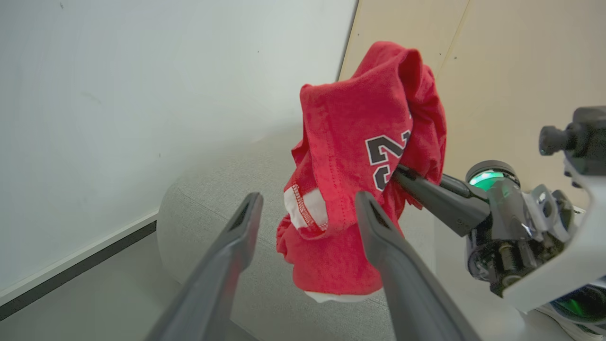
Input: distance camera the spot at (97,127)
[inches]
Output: The camera is 19.8 inches from the spot at (97,127).
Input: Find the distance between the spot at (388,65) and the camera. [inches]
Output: That's 5.5 inches.
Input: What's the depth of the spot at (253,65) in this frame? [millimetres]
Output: It's 873 millimetres away.
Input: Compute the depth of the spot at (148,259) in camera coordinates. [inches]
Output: Around 26.6 inches.
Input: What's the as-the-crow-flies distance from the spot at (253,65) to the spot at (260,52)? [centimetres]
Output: I get 5.6 centimetres.
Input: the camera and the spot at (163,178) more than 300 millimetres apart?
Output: yes
